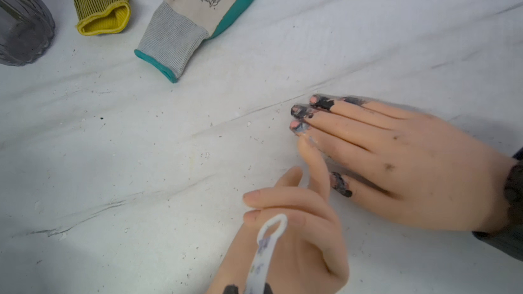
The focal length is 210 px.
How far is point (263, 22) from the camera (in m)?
0.255
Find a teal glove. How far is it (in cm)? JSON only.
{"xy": [195, 13], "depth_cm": 25.8}
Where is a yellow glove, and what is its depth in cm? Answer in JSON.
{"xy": [102, 5], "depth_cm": 26.9}
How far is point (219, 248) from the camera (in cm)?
20.3
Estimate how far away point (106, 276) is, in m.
0.214
